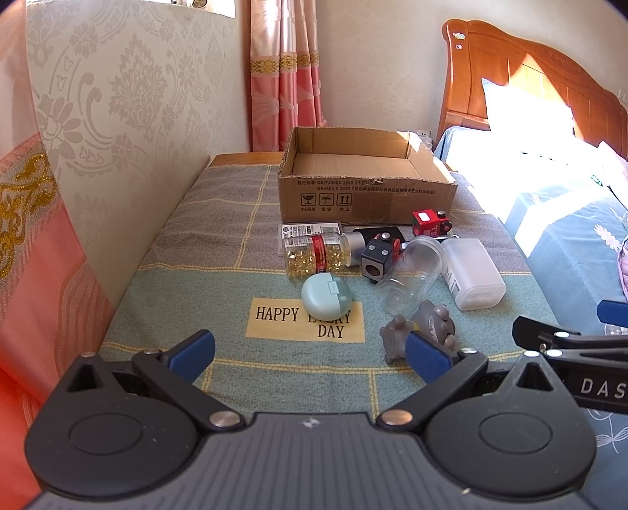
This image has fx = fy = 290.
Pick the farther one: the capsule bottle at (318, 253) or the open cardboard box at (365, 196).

Probably the open cardboard box.

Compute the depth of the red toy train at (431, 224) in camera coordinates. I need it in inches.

Somewhere near 13.8in.

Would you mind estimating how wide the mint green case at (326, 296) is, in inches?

Around 2.1in across.

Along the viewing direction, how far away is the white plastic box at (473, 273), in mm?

It's roughly 295mm from the lens.

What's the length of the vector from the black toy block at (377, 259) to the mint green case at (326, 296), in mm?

Straight line: 66mm.

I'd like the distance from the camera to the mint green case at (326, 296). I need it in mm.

It's 296mm away.

